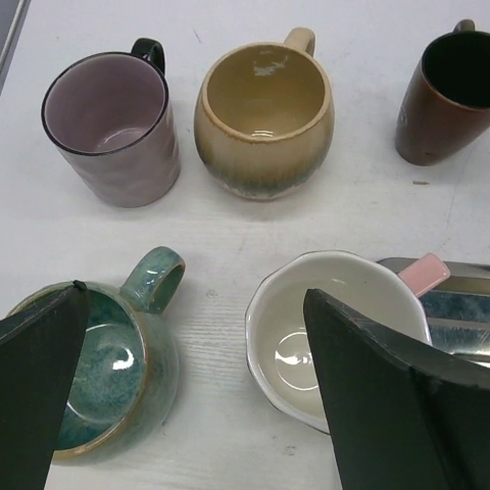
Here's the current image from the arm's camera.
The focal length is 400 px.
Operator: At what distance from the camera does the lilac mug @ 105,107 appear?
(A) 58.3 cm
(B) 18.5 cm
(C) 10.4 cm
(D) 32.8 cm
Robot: (D)
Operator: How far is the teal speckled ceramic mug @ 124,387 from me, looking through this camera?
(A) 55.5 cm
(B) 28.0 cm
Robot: (B)
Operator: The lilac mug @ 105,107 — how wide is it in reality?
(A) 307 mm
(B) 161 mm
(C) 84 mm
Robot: (C)
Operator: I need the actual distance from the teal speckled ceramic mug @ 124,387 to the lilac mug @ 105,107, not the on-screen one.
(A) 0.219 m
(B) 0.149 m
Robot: (A)
